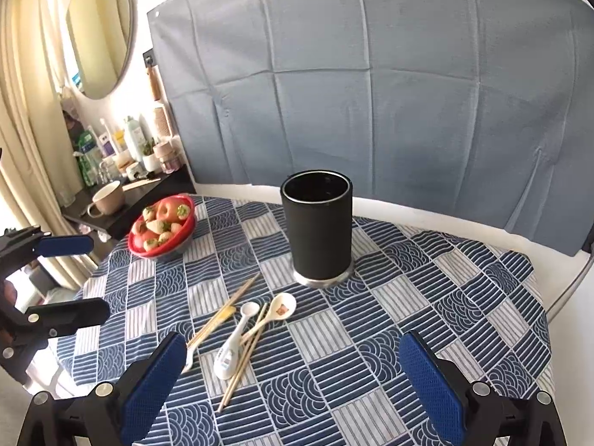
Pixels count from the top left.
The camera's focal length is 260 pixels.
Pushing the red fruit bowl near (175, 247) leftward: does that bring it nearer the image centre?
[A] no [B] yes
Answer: A
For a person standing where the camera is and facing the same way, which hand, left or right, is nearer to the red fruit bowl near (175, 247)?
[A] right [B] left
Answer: B
